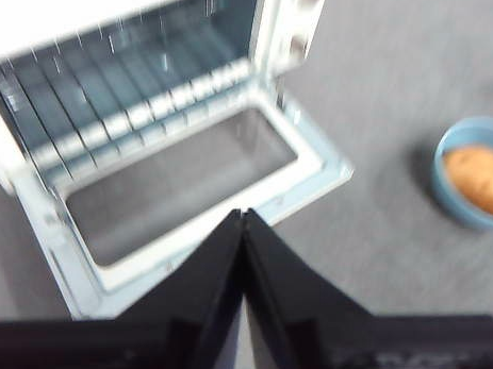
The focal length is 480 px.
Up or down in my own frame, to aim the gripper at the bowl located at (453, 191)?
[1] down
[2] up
1
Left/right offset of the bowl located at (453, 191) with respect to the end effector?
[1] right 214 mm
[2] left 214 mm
1
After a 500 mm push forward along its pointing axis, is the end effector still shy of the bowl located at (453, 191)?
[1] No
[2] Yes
1
